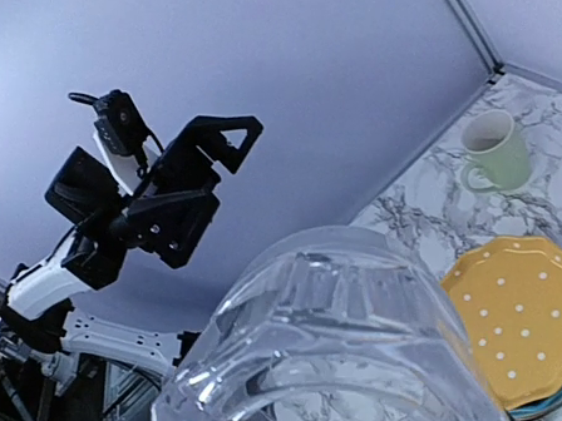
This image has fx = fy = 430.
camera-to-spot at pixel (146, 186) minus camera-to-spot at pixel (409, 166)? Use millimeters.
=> -409 mm
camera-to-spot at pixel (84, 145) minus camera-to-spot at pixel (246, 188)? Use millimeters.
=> -111 mm
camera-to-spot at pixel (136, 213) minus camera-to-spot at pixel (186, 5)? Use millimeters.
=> -302 mm
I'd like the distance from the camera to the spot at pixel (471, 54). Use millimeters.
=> 773 mm
